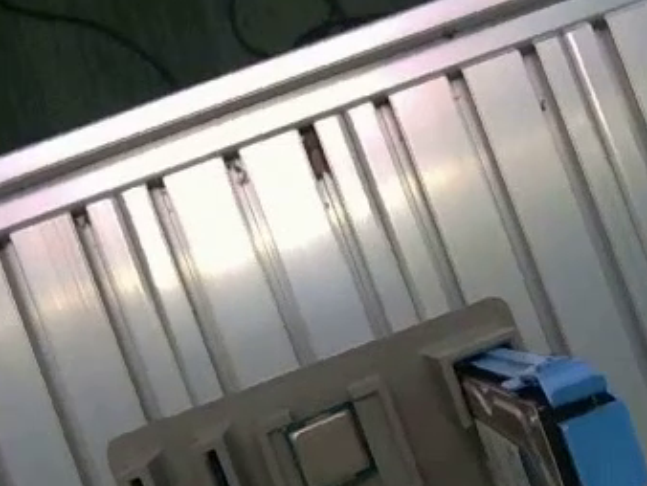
Relative to the surface at [565, 67], the surface at [268, 50] is further back by 0.858 m.
Along the camera's viewing axis, the surface at [223, 31] is 1.247 m out.
In this image, the depth of the surface at [515, 66] is roughly 0.388 m.
The depth of the surface at [481, 58] is 0.391 m.
Subtracting the depth of the surface at [508, 477] from that of the surface at [557, 337] gives 0.080 m.
